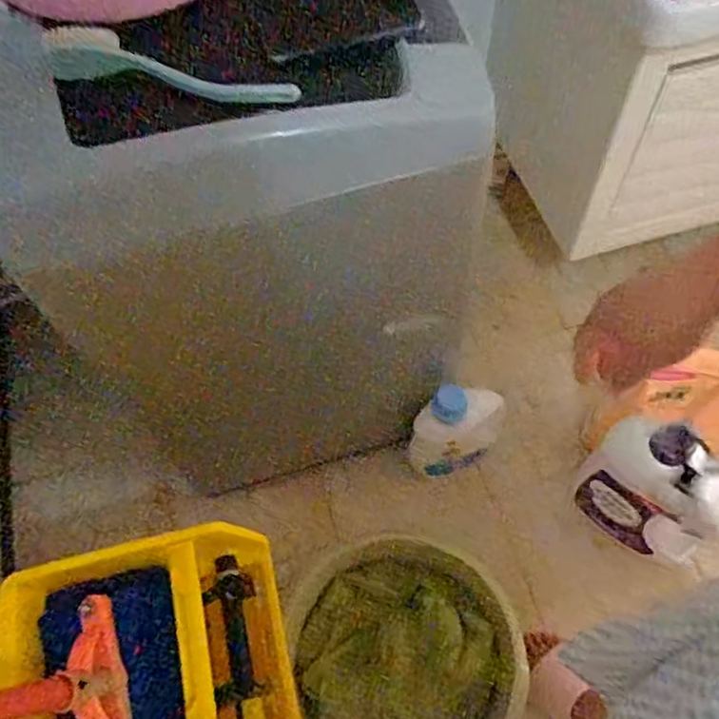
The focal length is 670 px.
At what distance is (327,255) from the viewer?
1.203m

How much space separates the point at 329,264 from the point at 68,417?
21.07 inches

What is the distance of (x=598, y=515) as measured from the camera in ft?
3.947

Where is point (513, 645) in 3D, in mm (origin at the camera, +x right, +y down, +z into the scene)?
(249, 464, 1094)

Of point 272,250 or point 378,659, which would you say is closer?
point 378,659

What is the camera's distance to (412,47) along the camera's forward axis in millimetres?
690

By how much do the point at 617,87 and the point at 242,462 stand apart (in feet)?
2.975

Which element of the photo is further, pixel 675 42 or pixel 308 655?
pixel 308 655

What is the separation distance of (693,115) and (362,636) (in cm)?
98.9

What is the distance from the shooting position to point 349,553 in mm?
1130

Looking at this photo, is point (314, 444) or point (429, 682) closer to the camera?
point (429, 682)

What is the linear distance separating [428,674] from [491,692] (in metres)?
0.102

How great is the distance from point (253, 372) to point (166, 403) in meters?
0.169

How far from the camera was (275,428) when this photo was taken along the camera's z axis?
1.290 m

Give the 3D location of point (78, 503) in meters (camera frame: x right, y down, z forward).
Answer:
(-0.501, 0.257, 1.202)

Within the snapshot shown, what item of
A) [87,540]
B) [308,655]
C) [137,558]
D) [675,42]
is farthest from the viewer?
[87,540]

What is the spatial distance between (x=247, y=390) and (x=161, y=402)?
15.9 centimetres

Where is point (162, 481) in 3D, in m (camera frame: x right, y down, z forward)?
(-0.370, 0.229, 1.265)

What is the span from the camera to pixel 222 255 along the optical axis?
1186 millimetres

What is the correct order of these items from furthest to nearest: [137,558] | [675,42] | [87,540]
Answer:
[87,540]
[675,42]
[137,558]

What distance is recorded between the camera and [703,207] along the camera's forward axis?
1277 millimetres

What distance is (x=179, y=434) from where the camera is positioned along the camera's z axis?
1260mm

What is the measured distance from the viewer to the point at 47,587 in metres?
0.742
